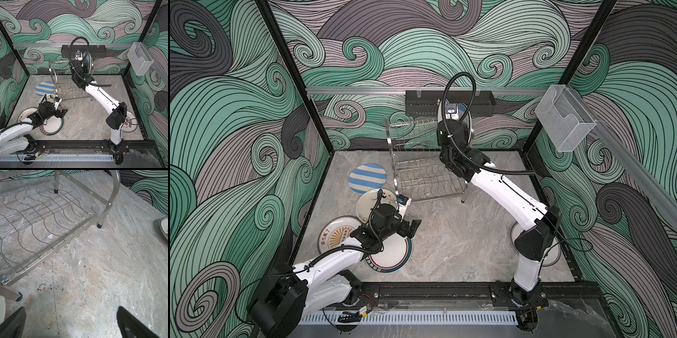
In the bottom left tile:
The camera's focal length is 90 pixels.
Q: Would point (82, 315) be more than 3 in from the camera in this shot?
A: yes
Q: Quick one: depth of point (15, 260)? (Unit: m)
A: 0.204 m
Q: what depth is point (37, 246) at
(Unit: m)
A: 0.238 m
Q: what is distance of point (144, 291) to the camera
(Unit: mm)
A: 266 mm
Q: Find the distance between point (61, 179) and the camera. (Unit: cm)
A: 45.1 cm
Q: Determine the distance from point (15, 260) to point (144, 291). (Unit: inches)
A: 13.0 in
